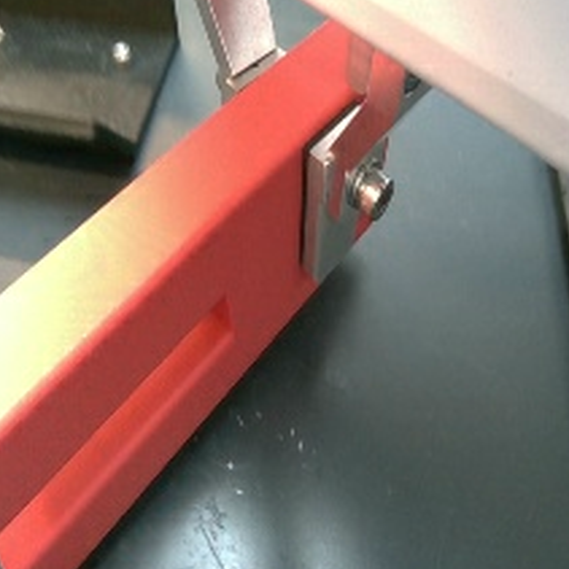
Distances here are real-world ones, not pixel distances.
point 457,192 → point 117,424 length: 172 millimetres
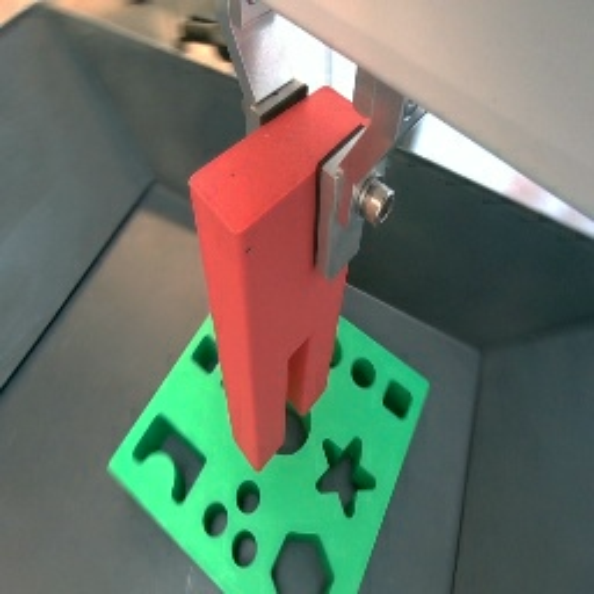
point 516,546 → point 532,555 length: 13 millimetres
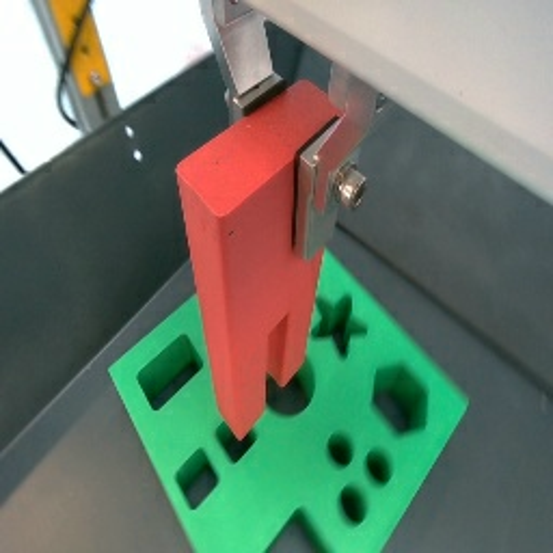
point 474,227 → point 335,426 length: 240 millimetres
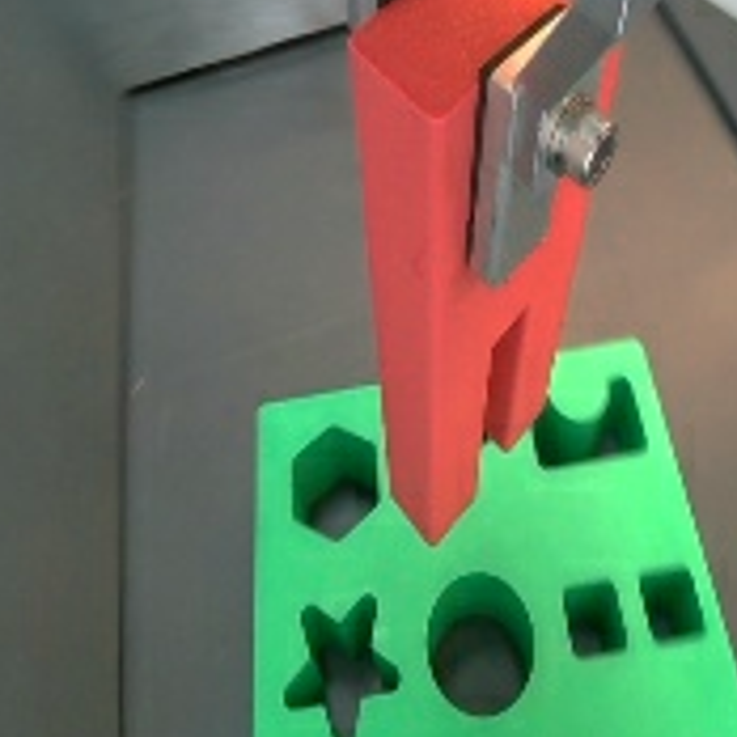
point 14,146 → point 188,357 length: 173 millimetres
